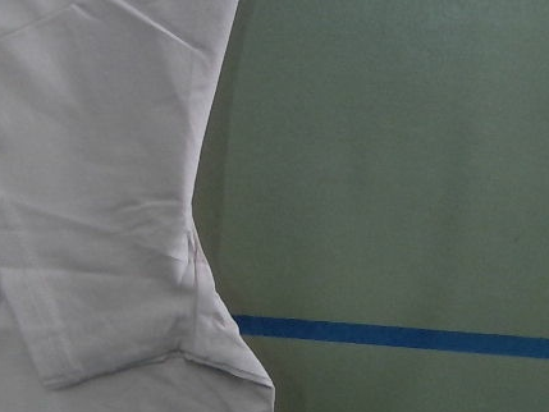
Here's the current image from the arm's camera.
distance camera the surface at (76, 172)
Use m. Just the number.
0.306
Depth estimate for the surface at (456, 168), please. Use m. Just the number.
0.293
What's the straight distance from the surface at (298, 319) over to the surface at (260, 12)? Use m. Just the number.
0.158
Let me know the depth of the surface at (298, 319). Use m. Just the number.
0.298
depth from camera for the surface at (280, 9)
Use m. Just the number.
0.302
